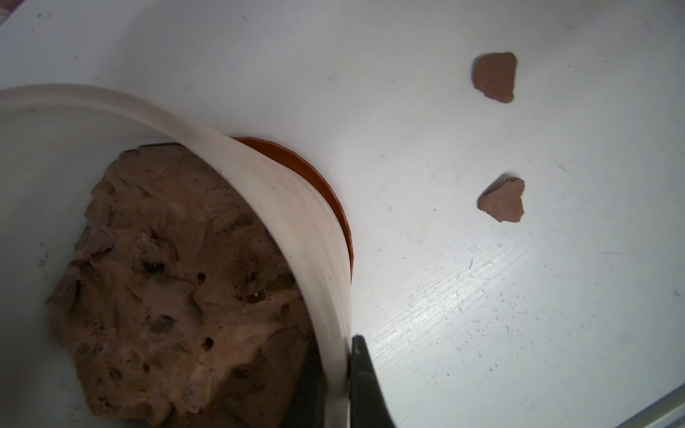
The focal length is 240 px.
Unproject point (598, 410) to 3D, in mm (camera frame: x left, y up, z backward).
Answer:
(-259, -187, -239)

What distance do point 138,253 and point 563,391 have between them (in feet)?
1.257

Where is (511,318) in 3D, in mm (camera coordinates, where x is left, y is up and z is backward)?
(-174, -103, -240)

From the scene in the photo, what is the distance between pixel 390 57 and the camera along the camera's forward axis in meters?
0.238

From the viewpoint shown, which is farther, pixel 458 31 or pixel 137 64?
pixel 137 64

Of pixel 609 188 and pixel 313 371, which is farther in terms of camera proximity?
pixel 609 188

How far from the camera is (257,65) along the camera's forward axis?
0.248 meters

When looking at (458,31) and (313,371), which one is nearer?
(313,371)

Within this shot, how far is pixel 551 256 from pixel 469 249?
0.078m

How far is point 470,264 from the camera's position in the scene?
241 mm

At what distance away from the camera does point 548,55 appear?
0.748ft

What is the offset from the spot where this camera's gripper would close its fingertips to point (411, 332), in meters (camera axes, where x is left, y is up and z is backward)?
(-0.076, -0.069, -0.153)

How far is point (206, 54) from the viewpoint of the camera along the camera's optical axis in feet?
0.825

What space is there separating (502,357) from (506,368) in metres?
0.011

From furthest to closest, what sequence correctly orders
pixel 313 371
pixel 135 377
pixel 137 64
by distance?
1. pixel 137 64
2. pixel 135 377
3. pixel 313 371

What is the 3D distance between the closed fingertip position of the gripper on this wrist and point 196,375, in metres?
0.089

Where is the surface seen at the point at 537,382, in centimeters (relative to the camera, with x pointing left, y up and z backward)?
(-20.1, -16.3, -24.1)

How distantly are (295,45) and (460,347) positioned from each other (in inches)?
13.14

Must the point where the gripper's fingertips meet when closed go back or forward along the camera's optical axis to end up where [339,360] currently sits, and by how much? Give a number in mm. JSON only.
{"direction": "back", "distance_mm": 20}

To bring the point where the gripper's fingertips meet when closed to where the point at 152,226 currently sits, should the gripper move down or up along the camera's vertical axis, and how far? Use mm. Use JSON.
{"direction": "up", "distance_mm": 42}

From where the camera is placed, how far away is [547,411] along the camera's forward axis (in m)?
0.242

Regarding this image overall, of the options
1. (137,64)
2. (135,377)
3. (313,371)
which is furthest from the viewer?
(137,64)

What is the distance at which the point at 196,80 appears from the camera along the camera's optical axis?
25.3cm

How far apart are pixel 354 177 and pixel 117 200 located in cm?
18.1

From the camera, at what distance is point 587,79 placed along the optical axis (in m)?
0.226

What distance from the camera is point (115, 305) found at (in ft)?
0.455

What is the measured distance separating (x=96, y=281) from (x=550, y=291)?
0.365 m
